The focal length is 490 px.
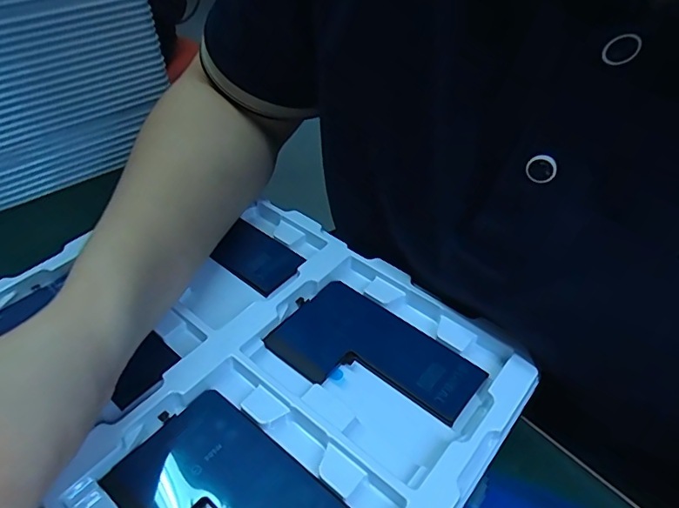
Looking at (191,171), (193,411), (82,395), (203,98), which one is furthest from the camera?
(203,98)

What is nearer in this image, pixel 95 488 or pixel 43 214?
pixel 95 488

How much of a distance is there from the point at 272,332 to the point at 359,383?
5.9 cm

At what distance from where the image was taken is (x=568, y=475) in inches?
9.55

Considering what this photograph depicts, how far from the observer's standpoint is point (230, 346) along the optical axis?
26.9cm

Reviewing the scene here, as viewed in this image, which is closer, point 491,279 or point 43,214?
point 491,279

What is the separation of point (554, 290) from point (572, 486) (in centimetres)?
9.9

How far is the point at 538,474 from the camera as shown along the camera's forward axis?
0.24 m

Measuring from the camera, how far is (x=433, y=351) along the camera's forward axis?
277 millimetres

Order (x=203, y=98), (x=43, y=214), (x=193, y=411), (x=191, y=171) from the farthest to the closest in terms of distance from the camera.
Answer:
1. (x=43, y=214)
2. (x=203, y=98)
3. (x=191, y=171)
4. (x=193, y=411)

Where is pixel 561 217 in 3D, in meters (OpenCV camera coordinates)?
(0.093, -0.015, 0.204)

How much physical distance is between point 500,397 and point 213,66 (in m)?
0.27

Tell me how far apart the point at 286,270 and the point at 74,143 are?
21.2 cm

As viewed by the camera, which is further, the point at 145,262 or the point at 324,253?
the point at 324,253

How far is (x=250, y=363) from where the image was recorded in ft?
0.88

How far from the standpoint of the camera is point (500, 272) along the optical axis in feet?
0.78

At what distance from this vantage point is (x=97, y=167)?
1.353 ft

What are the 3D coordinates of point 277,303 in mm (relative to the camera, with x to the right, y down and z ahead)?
(-37, 29, 292)

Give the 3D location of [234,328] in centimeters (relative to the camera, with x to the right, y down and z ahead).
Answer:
(-6.0, 4.2, 27.9)

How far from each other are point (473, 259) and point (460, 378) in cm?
6.8

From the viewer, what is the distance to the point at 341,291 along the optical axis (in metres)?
0.31

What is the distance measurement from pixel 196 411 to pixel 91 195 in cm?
25.5

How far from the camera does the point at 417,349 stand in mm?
280
